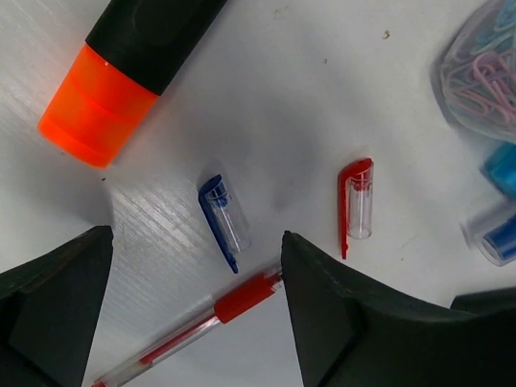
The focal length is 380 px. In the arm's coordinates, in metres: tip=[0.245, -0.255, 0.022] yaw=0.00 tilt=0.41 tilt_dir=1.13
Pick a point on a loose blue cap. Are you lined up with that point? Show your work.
Loose blue cap: at (223, 219)
Spot straight below the gripper: (190, 222)
Offset right in the picture: about 0.014 m
Offset up in the picture: about 0.001 m
Picture right, in the arm's axes = (cos(yaw), sin(yaw)) = (cos(0.00), sin(0.00)) = (1.000, 0.000)
Picture up, in the arm's axes = (-sin(yaw), cos(yaw)) = (0.000, 1.000)
Move = offset right * picture right + offset up * picture up = 0.014 * (1.000, 0.000) + 0.001 * (0.000, 1.000) = (0.014, 0.001) m
Goal = tip + move = (0.245, -0.255) + (0.014, 0.001) = (0.259, -0.254) m
Length of the move = sqrt(0.014^2 + 0.001^2) = 0.014 m
Lined up (within 0.02 m)? 0.014 < 0.02, so yes
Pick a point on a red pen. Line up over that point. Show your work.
Red pen: at (190, 331)
Spot straight below the gripper: (190, 222)
Offset right in the picture: about -0.002 m
Offset up in the picture: about -0.063 m
Picture right, in the arm's axes = (cos(yaw), sin(yaw)) = (cos(0.00), sin(0.00)) = (1.000, 0.000)
Picture up, in the arm's axes = (-sin(yaw), cos(yaw)) = (0.000, 1.000)
Move = offset right * picture right + offset up * picture up = -0.002 * (1.000, 0.000) + (-0.063) * (0.000, 1.000) = (-0.002, -0.063) m
Goal = tip + move = (0.245, -0.255) + (-0.002, -0.063) = (0.243, -0.318) m
Length of the move = sqrt((-0.002)^2 + (-0.063)^2) = 0.063 m
Lined up before the move (within 0.02 m)? 0.063 >= 0.02, so no
